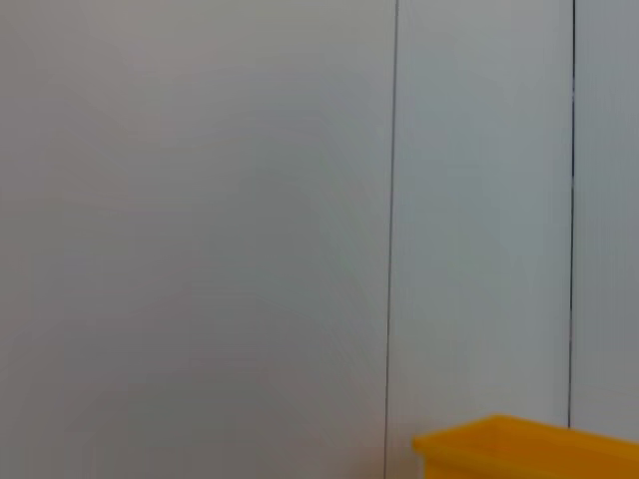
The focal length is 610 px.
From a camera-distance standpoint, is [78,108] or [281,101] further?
[281,101]

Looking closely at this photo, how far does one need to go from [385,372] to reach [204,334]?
0.208 metres

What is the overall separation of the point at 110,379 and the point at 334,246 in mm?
221

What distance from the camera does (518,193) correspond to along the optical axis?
2.491 ft

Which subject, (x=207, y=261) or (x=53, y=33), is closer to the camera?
(x=53, y=33)

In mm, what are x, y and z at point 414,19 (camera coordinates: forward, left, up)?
(611, -102, 223)

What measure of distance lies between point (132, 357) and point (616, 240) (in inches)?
26.69

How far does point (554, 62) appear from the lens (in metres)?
0.837

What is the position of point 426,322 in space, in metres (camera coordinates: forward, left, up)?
(0.620, -0.116, -0.082)

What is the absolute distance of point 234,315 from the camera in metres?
0.457

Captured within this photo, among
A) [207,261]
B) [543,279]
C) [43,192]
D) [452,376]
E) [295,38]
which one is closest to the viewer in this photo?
[43,192]

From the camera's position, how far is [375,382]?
0.564 metres

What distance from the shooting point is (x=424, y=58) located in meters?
0.623

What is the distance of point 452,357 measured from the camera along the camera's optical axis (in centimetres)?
65.1

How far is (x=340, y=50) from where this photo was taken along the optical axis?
1.762 ft

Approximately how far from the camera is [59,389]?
0.370 m

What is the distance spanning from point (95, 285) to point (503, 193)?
1.685ft

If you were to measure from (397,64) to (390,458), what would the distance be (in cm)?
37.7

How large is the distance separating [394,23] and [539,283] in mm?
398

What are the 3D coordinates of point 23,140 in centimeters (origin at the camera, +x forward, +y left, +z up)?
(35.7, 16.8, 5.9)

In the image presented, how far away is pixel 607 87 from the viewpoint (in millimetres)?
842

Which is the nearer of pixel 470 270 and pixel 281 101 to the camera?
pixel 281 101

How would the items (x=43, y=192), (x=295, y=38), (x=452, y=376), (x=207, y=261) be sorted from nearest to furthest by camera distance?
(x=43, y=192)
(x=207, y=261)
(x=295, y=38)
(x=452, y=376)
